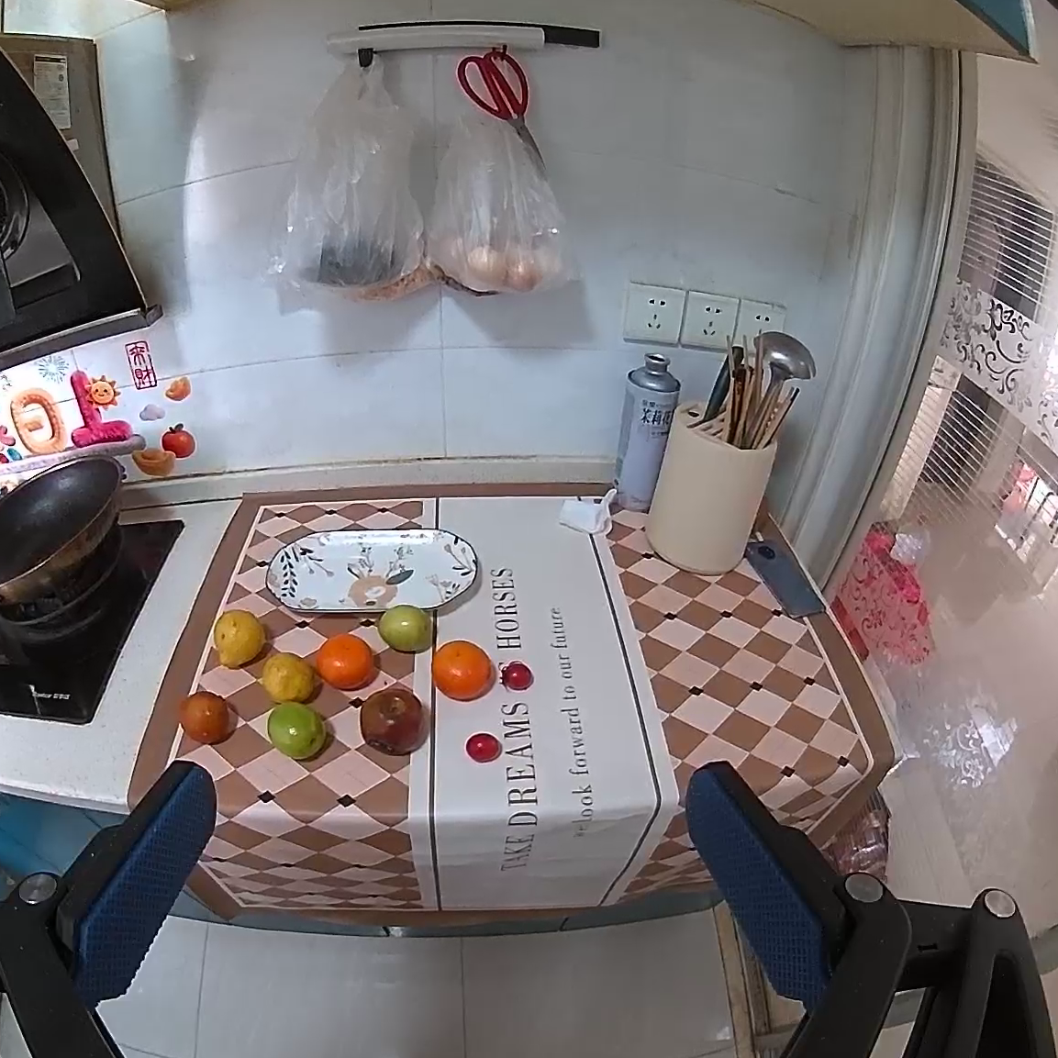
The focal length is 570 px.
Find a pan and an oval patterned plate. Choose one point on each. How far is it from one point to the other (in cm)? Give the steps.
Pan: at (53, 520), depth ≈ 74.6 cm
Oval patterned plate: at (334, 570), depth ≈ 75.4 cm
Gap across the image ≈ 49.3 cm
Depth gap = 75.4 - 74.6 = 0.8 cm
Distance = √(gap across the image² + depth gap²) = √(49.3² + 0.8²) = 49.3 cm
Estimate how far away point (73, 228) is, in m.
0.459
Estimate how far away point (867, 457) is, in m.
0.662
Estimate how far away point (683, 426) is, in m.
0.648
